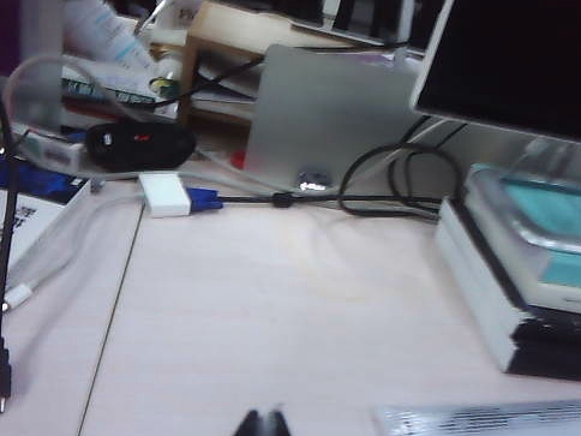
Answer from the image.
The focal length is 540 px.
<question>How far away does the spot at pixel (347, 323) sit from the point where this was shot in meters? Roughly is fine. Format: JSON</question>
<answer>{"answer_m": 0.46}</answer>
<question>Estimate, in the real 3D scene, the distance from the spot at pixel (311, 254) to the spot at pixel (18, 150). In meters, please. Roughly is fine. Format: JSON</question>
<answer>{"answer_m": 0.30}</answer>
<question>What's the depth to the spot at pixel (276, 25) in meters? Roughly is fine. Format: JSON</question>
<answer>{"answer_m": 0.72}</answer>
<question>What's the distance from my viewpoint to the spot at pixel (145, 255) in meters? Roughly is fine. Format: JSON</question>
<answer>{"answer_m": 0.48}</answer>
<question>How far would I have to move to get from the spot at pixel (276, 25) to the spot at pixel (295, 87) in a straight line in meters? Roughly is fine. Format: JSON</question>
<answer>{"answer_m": 0.18}</answer>
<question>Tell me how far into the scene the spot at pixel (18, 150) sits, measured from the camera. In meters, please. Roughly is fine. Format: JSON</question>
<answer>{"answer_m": 0.54}</answer>
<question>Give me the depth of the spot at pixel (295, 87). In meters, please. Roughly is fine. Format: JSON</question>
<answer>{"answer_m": 0.58}</answer>
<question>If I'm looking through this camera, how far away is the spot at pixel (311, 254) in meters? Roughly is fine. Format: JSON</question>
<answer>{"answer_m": 0.54}</answer>
